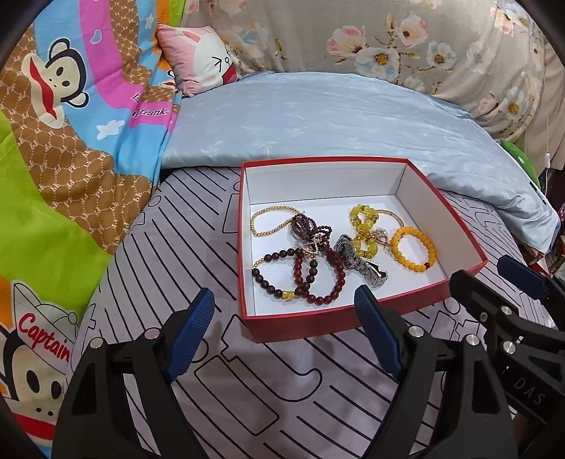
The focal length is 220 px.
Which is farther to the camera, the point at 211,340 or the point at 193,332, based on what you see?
the point at 211,340

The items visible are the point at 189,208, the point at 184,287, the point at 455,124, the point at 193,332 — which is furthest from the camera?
the point at 455,124

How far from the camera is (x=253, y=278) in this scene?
20.9 cm

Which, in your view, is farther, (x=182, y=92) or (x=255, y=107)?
(x=182, y=92)

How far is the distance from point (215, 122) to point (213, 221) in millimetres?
270

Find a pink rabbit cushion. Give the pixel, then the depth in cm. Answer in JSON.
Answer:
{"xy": [198, 60], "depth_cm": 57.2}

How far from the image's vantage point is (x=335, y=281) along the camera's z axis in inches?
8.11

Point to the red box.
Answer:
[354,322]

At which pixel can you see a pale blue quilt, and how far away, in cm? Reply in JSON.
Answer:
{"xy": [318, 120], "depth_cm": 41.4}

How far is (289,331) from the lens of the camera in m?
0.15

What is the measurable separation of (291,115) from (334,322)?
428mm

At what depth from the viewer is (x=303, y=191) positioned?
0.28m

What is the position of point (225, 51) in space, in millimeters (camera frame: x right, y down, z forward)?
(-245, -767, 676)

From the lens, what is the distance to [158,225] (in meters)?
0.26

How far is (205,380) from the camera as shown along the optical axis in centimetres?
14.0

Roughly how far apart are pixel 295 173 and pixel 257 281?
13.6cm

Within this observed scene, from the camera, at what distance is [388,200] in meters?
0.29

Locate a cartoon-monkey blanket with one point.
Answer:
[71, 117]

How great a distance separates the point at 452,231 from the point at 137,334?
34.9cm

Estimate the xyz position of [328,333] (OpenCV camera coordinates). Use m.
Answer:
(0.040, 0.090, 0.170)

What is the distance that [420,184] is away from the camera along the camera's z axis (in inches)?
9.51
